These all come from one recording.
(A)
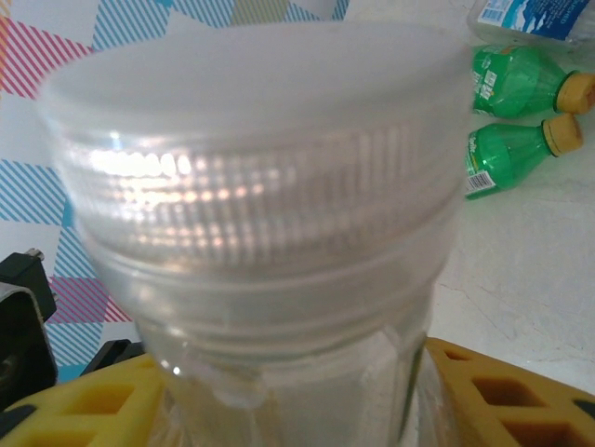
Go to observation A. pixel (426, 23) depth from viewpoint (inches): 18
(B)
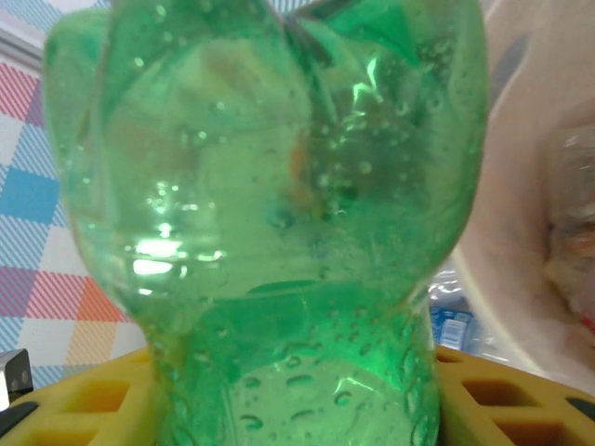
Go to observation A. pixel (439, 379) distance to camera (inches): 3
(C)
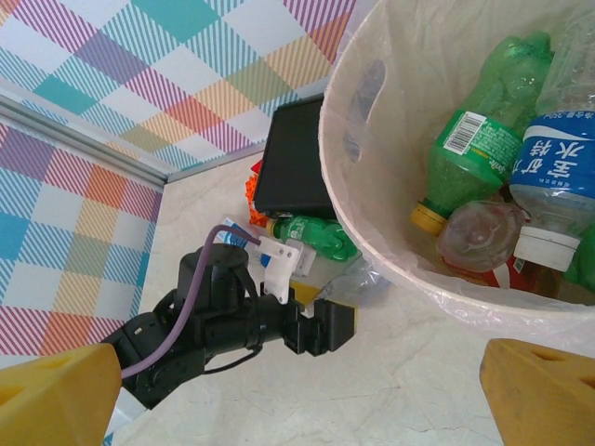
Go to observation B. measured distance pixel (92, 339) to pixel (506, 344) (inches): 32
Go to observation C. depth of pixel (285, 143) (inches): 25
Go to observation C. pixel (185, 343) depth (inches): 14
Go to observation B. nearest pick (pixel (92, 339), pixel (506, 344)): pixel (506, 344)
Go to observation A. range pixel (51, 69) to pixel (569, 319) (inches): 25
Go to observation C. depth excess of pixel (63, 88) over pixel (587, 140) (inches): 19
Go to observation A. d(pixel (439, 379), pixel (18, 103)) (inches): 23
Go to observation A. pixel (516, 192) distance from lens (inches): 13
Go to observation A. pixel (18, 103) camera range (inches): 18
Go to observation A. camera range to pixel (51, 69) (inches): 19
